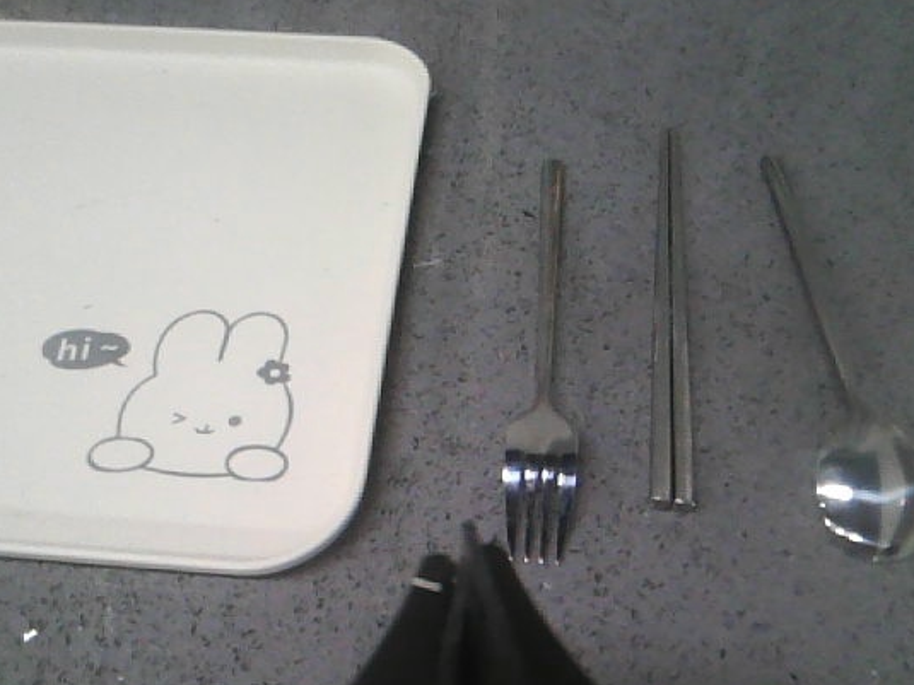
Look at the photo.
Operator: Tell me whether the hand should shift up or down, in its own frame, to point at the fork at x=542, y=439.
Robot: down
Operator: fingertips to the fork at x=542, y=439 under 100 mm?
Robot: No
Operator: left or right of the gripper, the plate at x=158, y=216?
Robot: left
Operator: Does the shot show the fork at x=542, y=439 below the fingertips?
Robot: No
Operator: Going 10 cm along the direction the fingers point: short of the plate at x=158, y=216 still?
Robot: Yes
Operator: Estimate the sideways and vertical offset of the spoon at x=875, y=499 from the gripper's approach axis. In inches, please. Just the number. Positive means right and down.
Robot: 5.2, 2.3
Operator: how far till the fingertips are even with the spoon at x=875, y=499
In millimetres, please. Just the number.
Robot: 146
